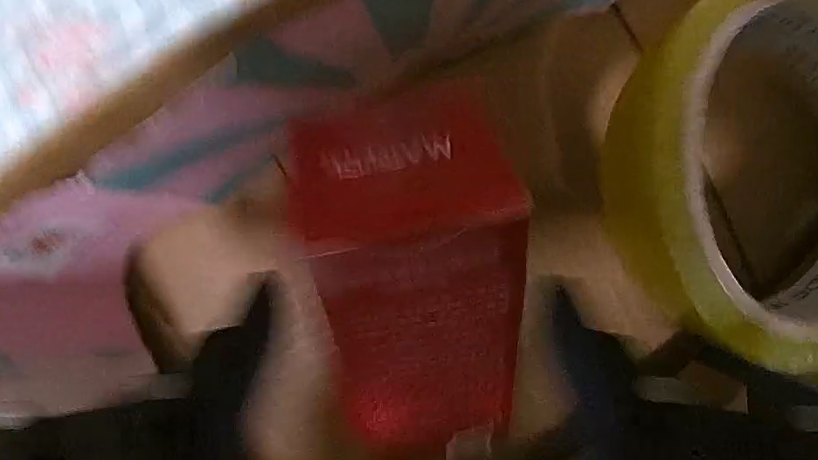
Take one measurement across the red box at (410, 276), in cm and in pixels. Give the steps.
Real span: about 3.1 cm
Opposite edges: (322, 299), (526, 247)
Span in the image = sqrt((526 - 322)^2 + (299 - 247)^2) = 211 px
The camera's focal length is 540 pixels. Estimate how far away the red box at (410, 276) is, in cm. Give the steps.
Depth = focal length * real span / span in the image = 540 * 3.1 / 211 = 7.9 cm
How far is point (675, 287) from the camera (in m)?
0.091
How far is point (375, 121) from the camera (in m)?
0.091
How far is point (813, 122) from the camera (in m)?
0.184
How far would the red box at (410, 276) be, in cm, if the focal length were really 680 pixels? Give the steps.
Depth = focal length * real span / span in the image = 680 * 3.1 / 211 = 10.0 cm
